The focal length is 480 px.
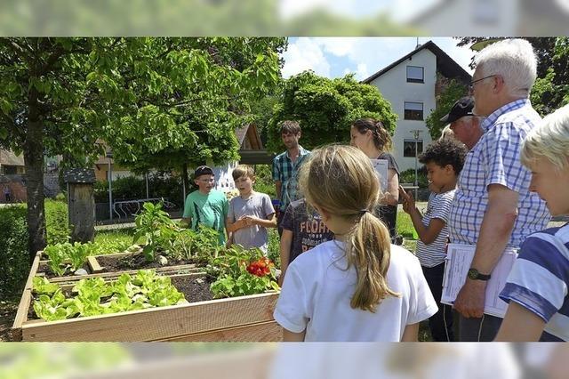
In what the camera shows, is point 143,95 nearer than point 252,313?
No

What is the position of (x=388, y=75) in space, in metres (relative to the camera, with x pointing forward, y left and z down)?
(21.47, -4.68, -5.11)

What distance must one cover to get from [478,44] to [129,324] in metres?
2.18

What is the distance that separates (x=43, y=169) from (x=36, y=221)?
619 millimetres

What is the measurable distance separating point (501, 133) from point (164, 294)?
6.00 feet

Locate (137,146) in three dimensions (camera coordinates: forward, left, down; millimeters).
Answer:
(7609, 2334, -684)

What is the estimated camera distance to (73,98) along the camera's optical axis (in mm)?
5004

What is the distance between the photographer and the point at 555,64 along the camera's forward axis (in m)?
11.0

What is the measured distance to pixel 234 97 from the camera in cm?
672

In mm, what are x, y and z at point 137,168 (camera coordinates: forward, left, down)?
(16547, 5075, -721)

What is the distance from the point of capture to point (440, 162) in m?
3.01

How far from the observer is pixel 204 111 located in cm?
684

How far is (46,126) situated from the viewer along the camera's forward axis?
21.1ft

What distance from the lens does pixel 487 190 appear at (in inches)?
68.2

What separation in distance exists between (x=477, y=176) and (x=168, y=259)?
2654mm

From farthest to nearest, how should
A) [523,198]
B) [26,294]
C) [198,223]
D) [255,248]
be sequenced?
[198,223], [255,248], [26,294], [523,198]

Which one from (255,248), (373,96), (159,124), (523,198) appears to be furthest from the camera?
(373,96)

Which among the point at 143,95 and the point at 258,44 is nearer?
the point at 258,44

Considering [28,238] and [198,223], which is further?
[28,238]

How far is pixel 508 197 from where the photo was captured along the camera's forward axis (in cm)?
165

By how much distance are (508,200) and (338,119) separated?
16.9m

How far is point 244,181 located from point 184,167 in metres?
13.0

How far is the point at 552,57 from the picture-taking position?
29.5 ft
